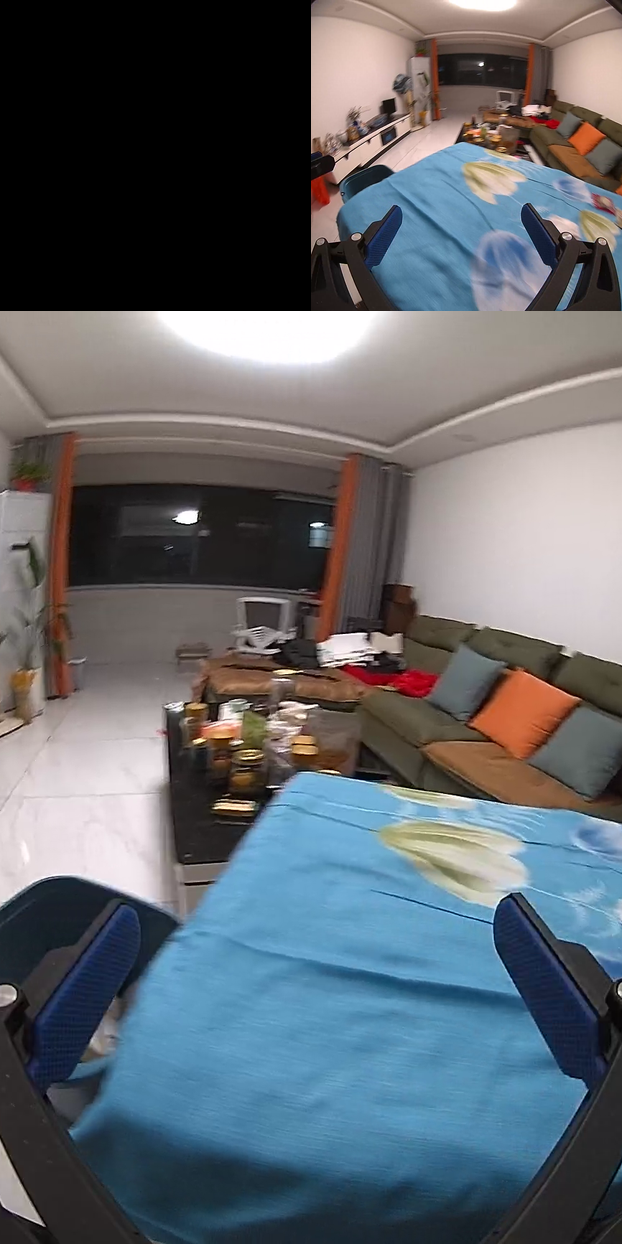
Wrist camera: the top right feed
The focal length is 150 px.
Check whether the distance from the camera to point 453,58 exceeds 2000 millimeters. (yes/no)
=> yes
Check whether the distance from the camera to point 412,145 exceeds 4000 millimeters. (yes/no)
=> no
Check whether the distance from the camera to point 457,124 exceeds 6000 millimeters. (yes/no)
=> no
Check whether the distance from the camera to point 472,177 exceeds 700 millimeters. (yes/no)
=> no
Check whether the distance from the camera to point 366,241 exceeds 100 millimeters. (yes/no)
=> no
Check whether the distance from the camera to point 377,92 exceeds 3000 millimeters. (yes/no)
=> no
